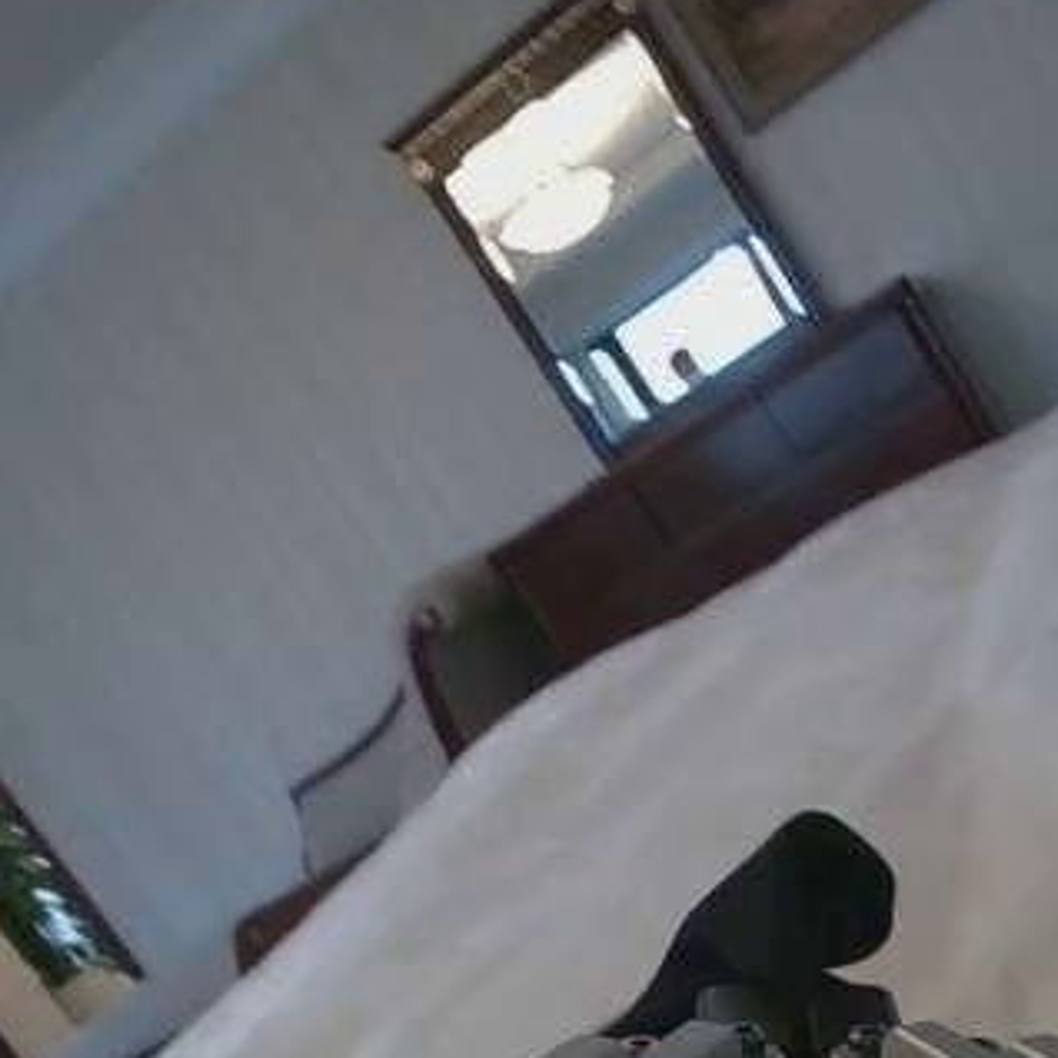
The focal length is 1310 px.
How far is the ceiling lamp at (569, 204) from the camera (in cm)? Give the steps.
Physical size ≈ 28.2 cm
Edge pixels: (524, 250), (604, 170)
Size in the image = √((604 - 524)² + (250 - 170)²) = 113 px
Distance from the camera = focal length · physical size / size in the image = 1310 · 28.2 / 113 = 326.9 cm
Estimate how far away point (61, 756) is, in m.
4.096
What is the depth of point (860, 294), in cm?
319.4
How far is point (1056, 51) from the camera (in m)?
2.950
